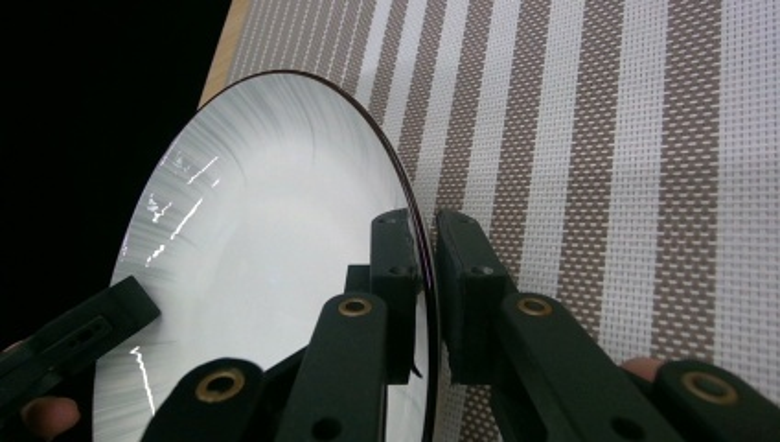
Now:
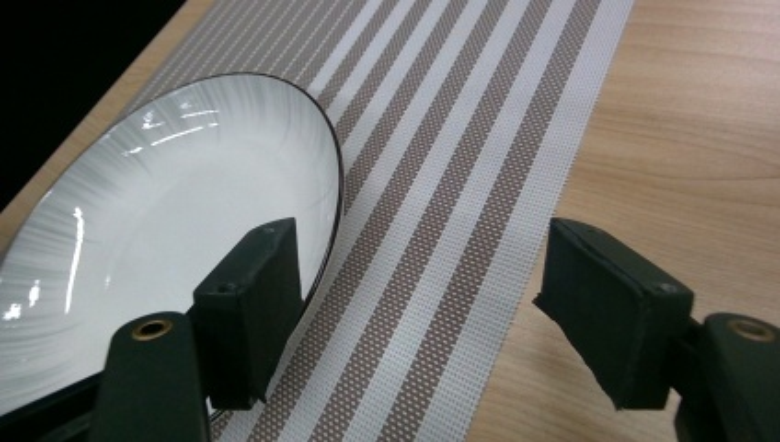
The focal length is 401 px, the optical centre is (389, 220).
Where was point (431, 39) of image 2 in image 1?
out of view
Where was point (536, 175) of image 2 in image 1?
[736, 72]
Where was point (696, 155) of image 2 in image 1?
out of view
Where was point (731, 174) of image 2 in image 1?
out of view
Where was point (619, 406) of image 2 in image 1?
on the gripper
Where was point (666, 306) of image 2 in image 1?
on the gripper
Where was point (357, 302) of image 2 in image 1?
hidden
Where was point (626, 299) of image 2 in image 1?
on the gripper
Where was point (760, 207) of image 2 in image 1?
out of view
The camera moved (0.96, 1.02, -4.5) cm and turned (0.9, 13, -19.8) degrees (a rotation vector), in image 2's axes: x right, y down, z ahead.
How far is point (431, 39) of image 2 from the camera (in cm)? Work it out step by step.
Match in image 1: out of view, so can't triangulate
Depth: about 21.8 cm
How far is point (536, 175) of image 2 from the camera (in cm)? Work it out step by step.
Match in image 1: (736, 72)
Lens distortion: small
With the camera's turn undone = (736, 72) rotated by (-0.9, -13, 19.8) degrees = (624, 193)
Shift in x = 624 - 536 = 88 px
Pixels from centre = 624 - 389 = 235 px
Depth = (focal length * move right - pixels from centre * move ahead) / shift = (401 * 0.96 - 235 * (-4.5)) / 88 = (384.96 - (-1057.5)) / 88 = 1442.46 / 88 = 16.4 cm
